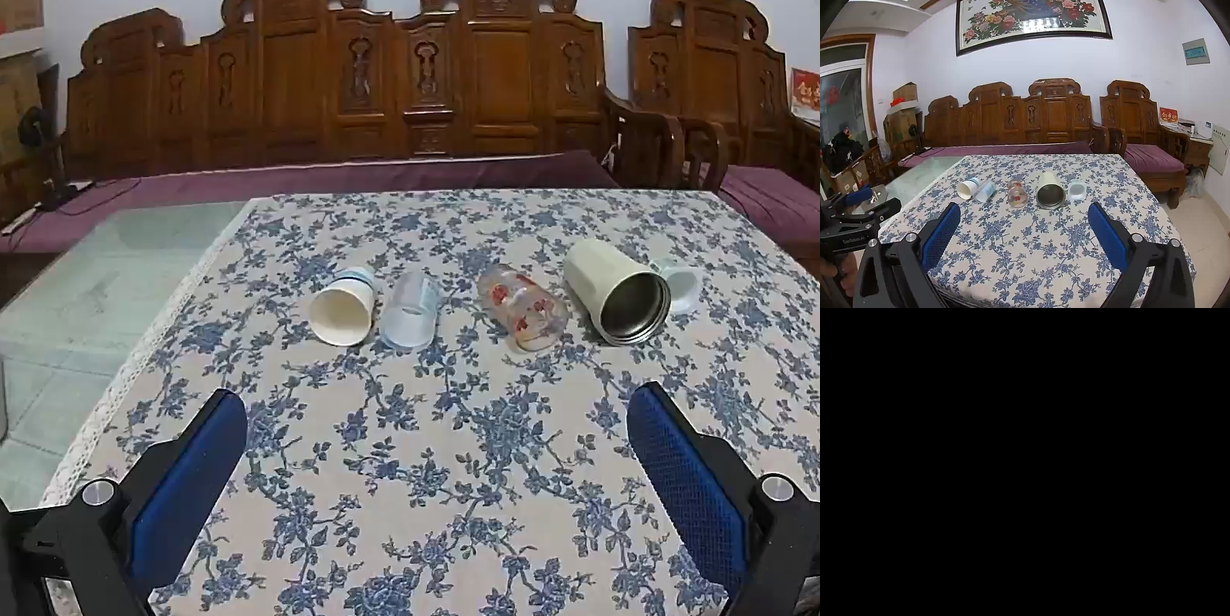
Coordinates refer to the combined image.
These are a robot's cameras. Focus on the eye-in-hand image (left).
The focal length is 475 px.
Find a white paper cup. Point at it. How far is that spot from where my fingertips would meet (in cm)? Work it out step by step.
Where the fingertips would meet: pixel (438, 379), depth ≈ 13.1 cm
White paper cup: pixel (343, 313), depth ≈ 50.4 cm
Ahead = object depth - fingertip depth = 50.4 - 13.1 = 37.3 cm
Right of the fingertips ≈ -10.2 cm
Down from the fingertips ≈ 2.7 cm
Distance = √(ahead² + right² + down²) = √(37.3² + (-10.2)² + 2.7²) = 38.8 cm
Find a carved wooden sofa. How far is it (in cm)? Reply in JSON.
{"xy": [363, 103], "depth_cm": 150.4}
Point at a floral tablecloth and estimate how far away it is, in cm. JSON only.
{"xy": [440, 466], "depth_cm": 36.8}
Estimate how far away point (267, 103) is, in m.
1.51
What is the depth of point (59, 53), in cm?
144.5
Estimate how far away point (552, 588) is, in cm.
26.1
